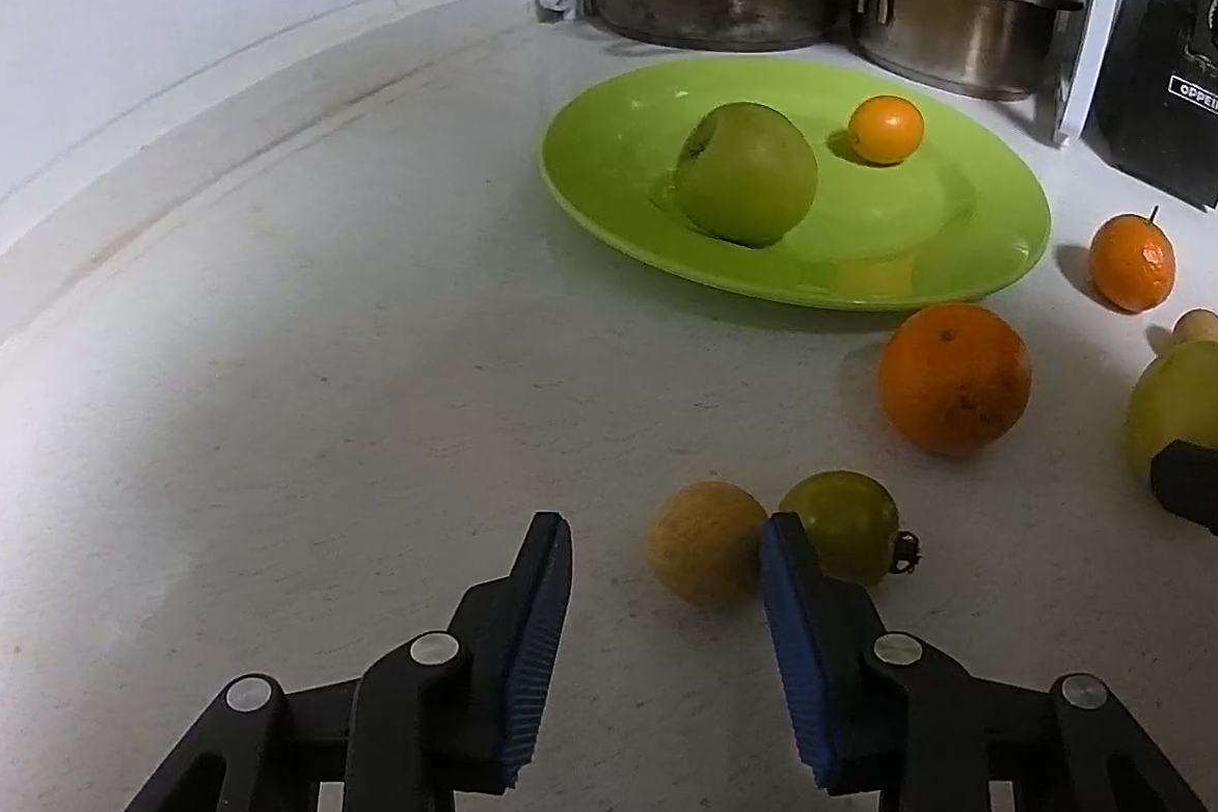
Q1. Jaw opening for the green apple at (743, 180) (inches)?
A1. 1.9

Q2. What's the length of the vector from the large orange at (957, 368) to the green apple at (743, 180) (inches)?
A2. 3.7

Q3. How far does the camera sit from the large orange at (957, 368) (inches)?
A3. 5.8

Q4. Find the depth of the green plate. Report lengths in inches.
A4. 9.4

